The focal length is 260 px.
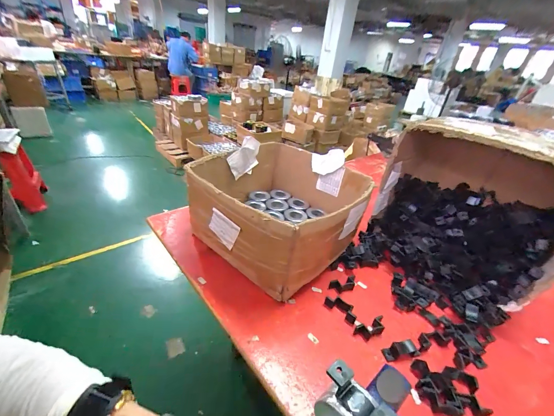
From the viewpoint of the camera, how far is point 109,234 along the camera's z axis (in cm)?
231.4

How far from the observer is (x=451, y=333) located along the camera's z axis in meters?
0.465

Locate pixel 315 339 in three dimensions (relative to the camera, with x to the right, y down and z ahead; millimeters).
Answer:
(66, 223, 437)

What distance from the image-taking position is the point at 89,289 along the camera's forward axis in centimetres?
142.6

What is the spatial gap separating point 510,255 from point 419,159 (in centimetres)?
28.7

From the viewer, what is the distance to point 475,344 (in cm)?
44.8

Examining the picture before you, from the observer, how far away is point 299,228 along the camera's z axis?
41.2cm

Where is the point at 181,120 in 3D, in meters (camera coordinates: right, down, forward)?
(-0.967, -0.886, 2.614)

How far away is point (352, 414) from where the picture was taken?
221 mm

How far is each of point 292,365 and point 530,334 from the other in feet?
1.576

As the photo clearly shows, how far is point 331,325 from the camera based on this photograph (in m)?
0.470

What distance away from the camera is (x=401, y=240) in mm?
619

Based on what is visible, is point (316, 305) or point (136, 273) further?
point (136, 273)

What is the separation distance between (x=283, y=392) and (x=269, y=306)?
0.471 ft

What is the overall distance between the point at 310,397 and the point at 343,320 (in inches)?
5.91

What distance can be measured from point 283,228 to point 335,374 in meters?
0.219

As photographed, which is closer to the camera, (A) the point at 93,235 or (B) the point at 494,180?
(B) the point at 494,180

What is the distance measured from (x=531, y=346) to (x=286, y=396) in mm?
472

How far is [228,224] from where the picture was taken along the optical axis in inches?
19.06

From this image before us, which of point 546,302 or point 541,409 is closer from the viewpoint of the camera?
point 541,409

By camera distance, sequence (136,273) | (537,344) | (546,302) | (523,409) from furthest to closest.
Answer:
(136,273)
(546,302)
(537,344)
(523,409)

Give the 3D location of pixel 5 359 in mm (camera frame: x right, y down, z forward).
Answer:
(-277, 154, 263)

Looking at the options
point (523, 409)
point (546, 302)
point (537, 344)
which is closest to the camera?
point (523, 409)
